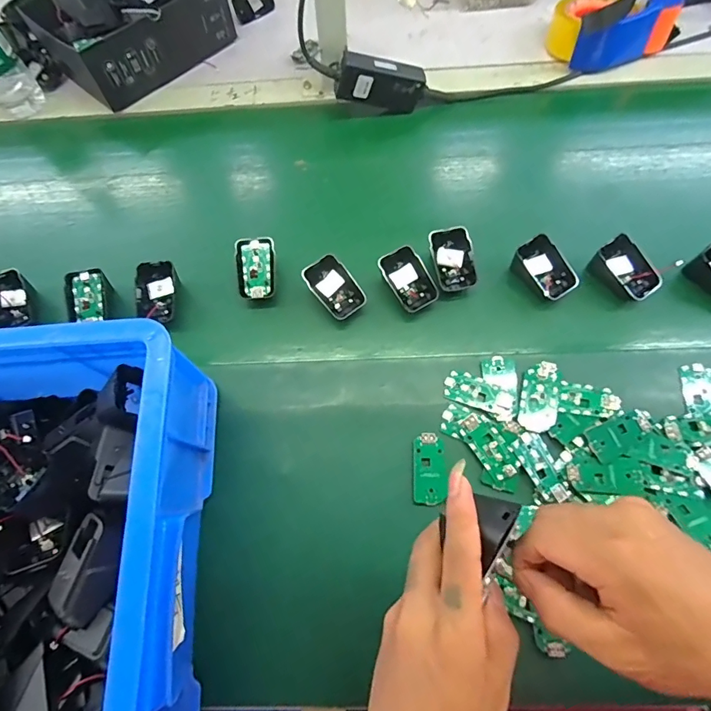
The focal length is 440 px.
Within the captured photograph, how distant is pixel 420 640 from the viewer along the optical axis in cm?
23.6

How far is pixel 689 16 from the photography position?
0.644m

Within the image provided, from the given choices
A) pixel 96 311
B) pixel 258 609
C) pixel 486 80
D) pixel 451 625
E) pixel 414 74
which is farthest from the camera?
pixel 486 80

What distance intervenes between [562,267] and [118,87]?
645 millimetres

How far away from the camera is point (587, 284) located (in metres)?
0.497

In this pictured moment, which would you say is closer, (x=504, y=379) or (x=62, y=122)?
(x=504, y=379)

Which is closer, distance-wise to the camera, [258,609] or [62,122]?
[258,609]

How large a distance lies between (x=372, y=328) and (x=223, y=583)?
0.293 metres

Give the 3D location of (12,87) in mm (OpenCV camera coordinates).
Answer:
(-505, -395, 612)

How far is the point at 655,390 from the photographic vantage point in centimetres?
44.6

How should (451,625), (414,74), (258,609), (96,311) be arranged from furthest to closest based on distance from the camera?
(414,74) > (96,311) > (258,609) > (451,625)

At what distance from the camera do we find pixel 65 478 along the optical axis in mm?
344

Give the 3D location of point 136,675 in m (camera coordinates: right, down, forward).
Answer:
(-0.128, 0.187, 0.264)

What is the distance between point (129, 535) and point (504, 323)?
1.334 ft

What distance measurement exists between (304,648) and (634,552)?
0.325 m

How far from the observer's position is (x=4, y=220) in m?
0.620

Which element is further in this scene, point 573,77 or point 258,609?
point 573,77

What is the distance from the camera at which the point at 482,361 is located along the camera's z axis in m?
0.464

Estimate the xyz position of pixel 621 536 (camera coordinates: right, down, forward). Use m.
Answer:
(0.130, 0.088, 0.225)

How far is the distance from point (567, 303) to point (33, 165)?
31.35 inches

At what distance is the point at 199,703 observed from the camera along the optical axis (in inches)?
14.73

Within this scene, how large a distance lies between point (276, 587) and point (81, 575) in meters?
0.187

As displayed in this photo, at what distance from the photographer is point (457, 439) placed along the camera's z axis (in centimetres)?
43.6
